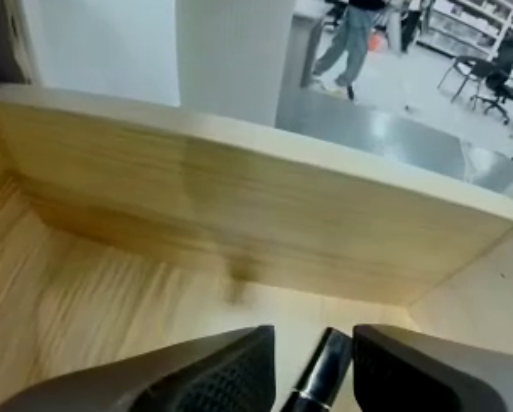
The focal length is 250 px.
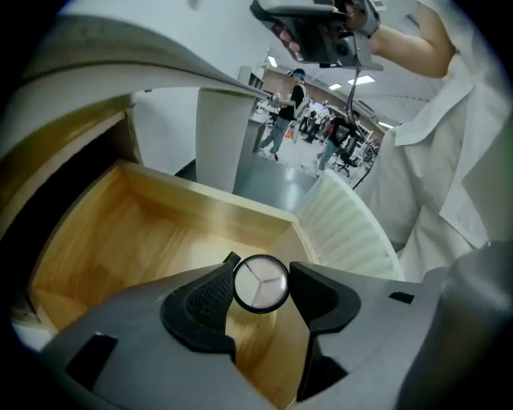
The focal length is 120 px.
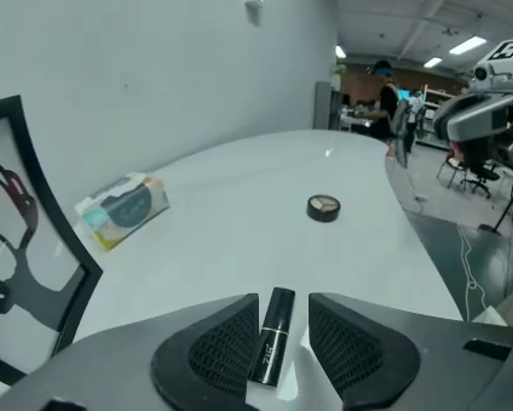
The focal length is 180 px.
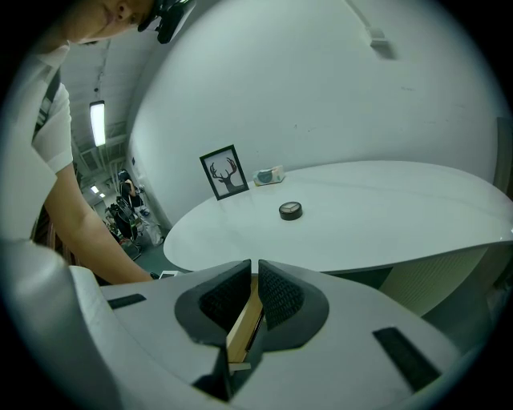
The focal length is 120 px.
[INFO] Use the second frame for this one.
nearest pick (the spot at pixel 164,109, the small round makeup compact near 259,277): small round makeup compact near 259,277
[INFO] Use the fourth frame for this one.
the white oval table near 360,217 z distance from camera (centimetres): 17.4
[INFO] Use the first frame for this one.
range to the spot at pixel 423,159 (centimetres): 125.2
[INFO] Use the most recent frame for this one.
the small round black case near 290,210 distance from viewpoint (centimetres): 24.1
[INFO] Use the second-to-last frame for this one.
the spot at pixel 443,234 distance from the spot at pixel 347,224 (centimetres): 171.9
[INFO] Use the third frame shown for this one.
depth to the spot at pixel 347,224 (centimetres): 23.5
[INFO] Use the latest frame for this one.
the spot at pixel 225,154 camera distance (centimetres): 47.3
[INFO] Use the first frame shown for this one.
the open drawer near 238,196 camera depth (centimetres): 10.4
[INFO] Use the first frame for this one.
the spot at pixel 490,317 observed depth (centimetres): 8.9
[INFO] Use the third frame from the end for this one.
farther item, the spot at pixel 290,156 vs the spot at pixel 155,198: spot at pixel 290,156
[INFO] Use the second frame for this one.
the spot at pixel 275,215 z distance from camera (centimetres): 15.2
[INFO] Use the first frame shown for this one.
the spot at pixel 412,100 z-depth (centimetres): 215.3
